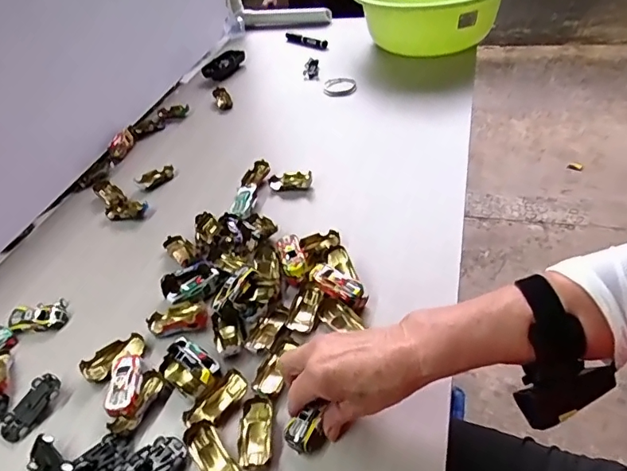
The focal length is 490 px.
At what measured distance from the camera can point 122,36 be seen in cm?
105.0

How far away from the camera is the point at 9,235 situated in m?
0.785

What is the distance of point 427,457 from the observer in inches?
15.98

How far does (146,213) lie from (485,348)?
0.506m

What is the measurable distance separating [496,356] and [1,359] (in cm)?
50.7

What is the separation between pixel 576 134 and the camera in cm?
208.7

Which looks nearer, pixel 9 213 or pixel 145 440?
pixel 145 440

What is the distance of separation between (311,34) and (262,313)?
784mm

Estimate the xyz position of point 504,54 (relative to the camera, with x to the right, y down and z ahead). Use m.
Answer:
(1.030, -0.974, 2.612)

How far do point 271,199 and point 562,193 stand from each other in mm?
1445

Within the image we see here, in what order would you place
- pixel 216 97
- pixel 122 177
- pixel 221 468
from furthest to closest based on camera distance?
pixel 216 97 → pixel 122 177 → pixel 221 468

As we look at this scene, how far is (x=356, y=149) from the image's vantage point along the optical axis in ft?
2.977

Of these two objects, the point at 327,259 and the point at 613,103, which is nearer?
the point at 327,259

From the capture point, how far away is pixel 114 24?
1.036m

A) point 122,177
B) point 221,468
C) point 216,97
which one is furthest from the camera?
point 216,97

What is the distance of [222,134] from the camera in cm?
85.6

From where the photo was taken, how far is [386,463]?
0.399 m

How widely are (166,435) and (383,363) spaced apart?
213 mm

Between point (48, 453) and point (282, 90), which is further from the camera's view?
point (282, 90)

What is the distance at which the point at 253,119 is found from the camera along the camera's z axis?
906 mm

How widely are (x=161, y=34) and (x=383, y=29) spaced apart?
48.6cm

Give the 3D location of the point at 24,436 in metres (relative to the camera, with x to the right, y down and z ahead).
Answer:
(-0.269, 0.187, 0.451)

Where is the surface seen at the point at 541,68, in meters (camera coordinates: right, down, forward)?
(1.190, -0.874, 2.531)
